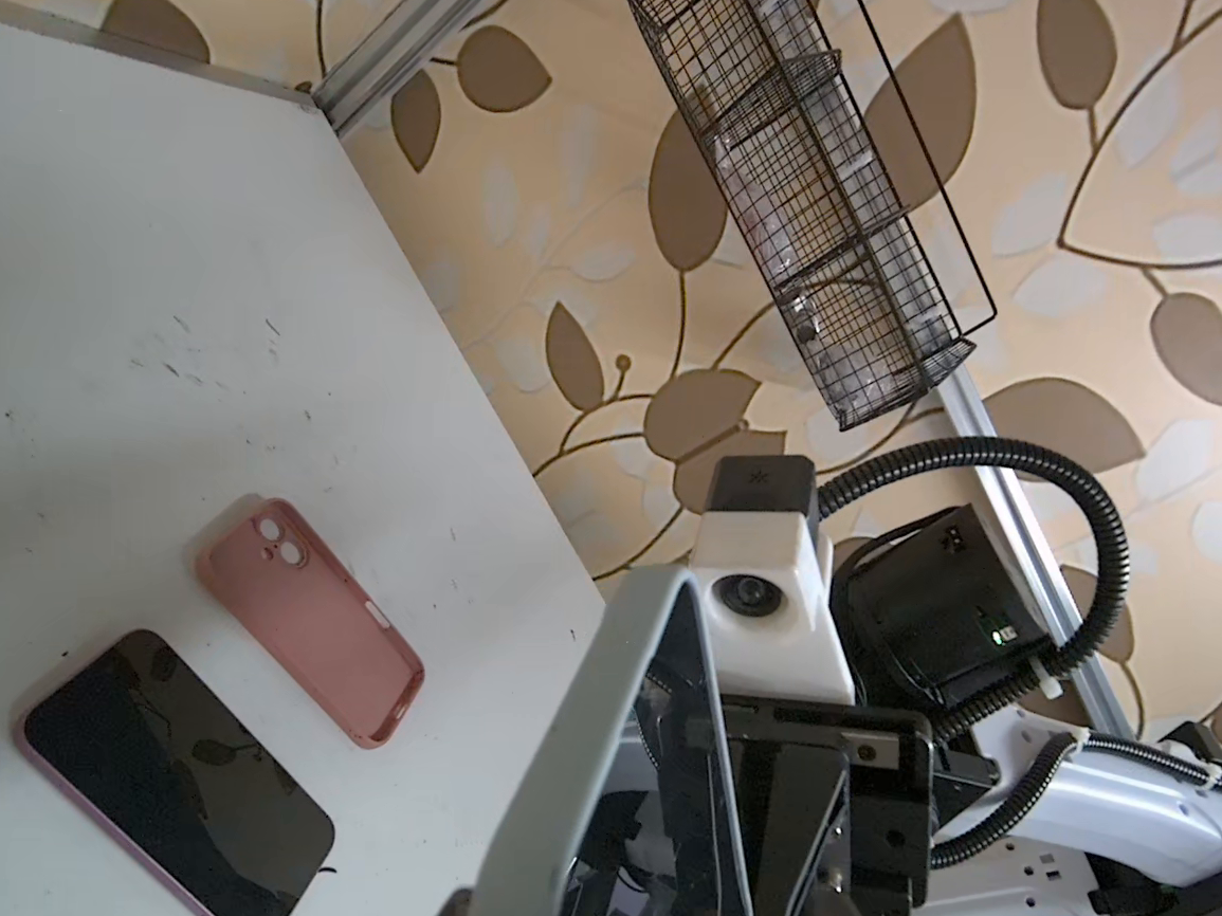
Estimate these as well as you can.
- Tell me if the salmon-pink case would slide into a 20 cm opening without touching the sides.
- Yes
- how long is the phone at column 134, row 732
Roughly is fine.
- 15 cm
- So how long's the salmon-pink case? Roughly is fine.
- 15 cm
